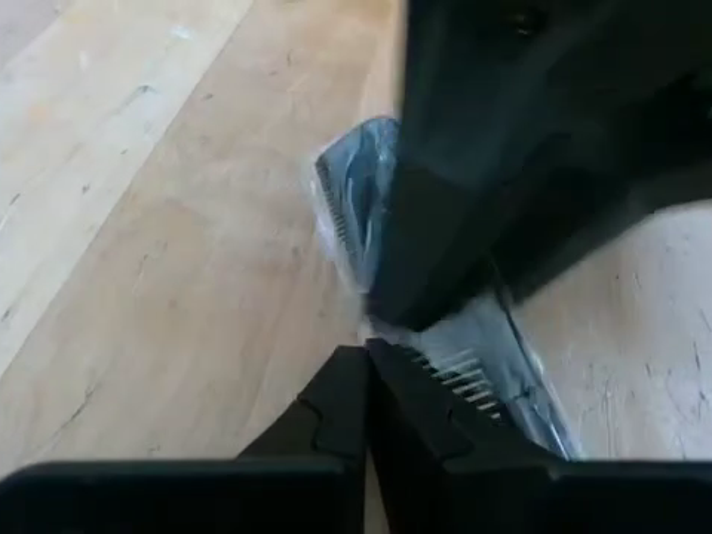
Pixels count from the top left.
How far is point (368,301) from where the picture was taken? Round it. Around 10 cm.
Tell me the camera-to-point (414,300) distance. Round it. It's 10 cm away.
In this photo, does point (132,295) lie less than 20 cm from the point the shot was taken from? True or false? True.
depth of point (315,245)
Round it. The depth is 11 cm.
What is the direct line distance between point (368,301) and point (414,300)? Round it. Straight line: 1 cm.
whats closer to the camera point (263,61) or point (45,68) Pretty sure it's point (45,68).
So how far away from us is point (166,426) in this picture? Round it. It's 8 cm away.
